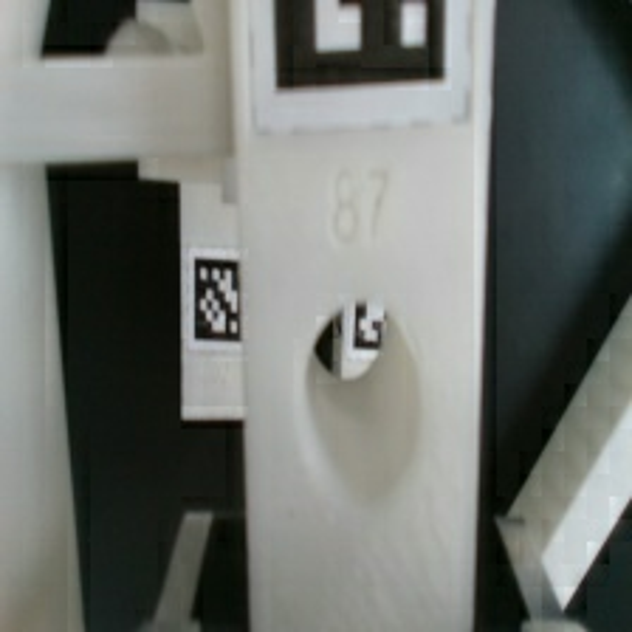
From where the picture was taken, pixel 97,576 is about 9.2 inches away.
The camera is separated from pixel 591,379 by 8.7 inches.
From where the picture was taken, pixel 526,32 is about 8.1 inches away.
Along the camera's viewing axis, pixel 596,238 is 8.6 inches out.
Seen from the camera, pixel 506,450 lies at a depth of 9.1 inches.
